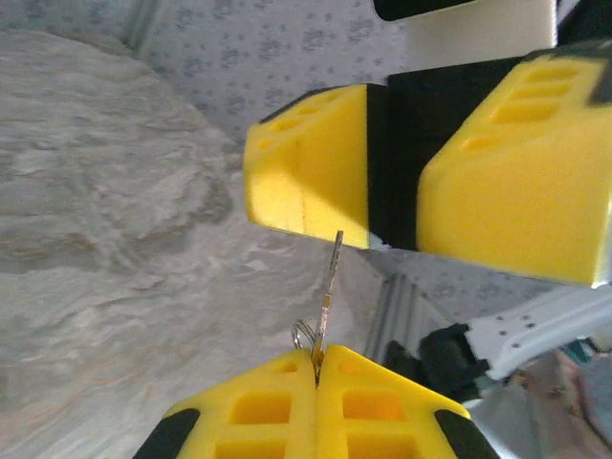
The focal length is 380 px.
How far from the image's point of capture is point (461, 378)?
0.42 metres

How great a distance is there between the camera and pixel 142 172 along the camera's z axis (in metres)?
0.52

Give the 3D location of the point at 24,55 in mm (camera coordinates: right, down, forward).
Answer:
(-403, -245, 522)

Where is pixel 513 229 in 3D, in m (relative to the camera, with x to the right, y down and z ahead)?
(0.034, 0.000, 0.062)

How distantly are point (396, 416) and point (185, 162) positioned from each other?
1.909 ft

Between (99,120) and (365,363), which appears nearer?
(365,363)

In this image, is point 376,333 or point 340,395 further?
point 376,333

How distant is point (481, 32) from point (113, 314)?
0.37 meters

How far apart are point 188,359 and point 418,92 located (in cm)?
34.5

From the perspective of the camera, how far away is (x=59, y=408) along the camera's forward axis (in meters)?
0.29

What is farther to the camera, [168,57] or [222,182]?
[168,57]

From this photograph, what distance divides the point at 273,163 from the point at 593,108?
6.5 cm

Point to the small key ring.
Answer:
(304, 335)

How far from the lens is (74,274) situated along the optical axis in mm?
364

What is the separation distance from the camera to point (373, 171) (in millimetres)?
138

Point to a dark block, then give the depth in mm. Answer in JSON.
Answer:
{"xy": [392, 158], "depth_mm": 147}

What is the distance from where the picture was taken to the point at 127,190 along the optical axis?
47.7cm

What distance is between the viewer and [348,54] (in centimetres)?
66.1

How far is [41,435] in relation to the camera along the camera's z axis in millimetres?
271
